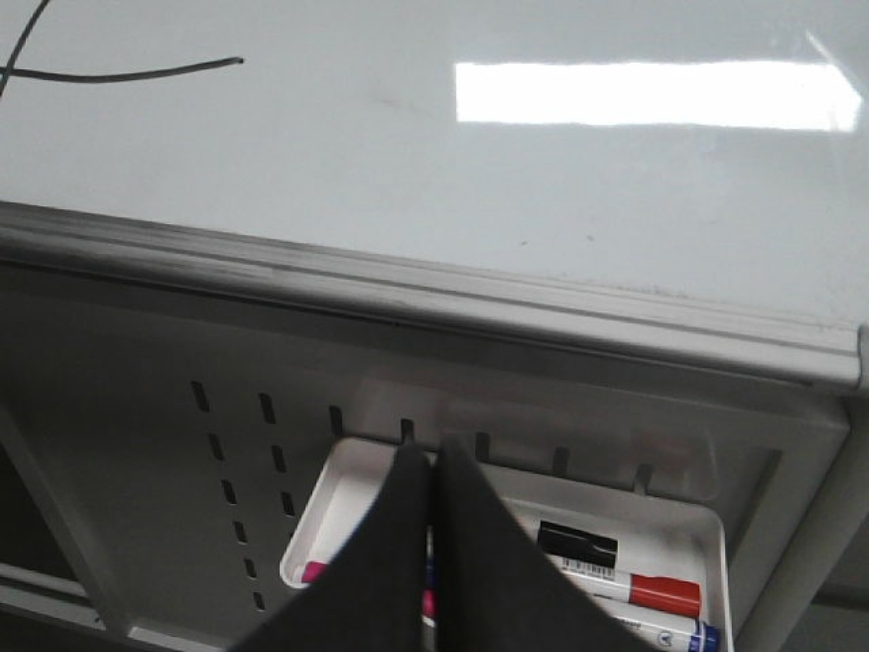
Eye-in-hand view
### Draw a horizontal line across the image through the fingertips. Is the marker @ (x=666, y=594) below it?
Yes

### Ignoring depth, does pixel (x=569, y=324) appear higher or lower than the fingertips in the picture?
Higher

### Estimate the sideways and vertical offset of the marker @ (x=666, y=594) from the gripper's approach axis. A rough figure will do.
4 inches right, 6 inches down

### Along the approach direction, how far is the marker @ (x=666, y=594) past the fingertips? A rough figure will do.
About 6 inches

